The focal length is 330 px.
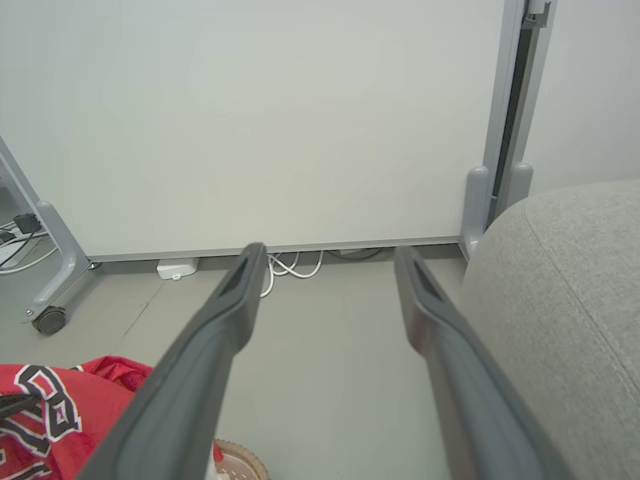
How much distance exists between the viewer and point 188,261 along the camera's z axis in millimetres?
850

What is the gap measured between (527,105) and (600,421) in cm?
53.4

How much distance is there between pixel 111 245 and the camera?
82.2cm

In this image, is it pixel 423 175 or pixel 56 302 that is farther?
pixel 56 302

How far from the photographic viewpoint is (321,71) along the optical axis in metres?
0.539

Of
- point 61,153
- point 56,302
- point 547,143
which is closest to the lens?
point 547,143

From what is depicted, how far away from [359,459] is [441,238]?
1.515 ft

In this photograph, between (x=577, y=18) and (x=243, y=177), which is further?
(x=243, y=177)

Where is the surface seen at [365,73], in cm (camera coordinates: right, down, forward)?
(7.6, -27.7, 53.5)

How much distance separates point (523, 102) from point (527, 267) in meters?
0.405

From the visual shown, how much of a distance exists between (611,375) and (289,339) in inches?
21.18

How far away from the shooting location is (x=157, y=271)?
2.935ft

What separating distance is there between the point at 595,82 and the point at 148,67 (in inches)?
29.74

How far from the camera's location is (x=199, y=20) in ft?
1.681

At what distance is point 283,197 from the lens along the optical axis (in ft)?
2.263

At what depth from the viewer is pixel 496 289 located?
1.003ft

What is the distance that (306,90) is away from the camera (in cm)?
56.0

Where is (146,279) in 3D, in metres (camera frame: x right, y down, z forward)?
(-0.455, 0.102, 0.869)

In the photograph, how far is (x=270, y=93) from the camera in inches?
22.39

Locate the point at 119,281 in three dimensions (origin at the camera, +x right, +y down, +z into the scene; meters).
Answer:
(-0.529, 0.110, 0.875)

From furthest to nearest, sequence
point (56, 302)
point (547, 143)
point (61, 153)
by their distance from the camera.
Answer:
point (56, 302) > point (61, 153) > point (547, 143)

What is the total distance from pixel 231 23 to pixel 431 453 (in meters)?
0.715

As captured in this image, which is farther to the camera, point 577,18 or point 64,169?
point 64,169
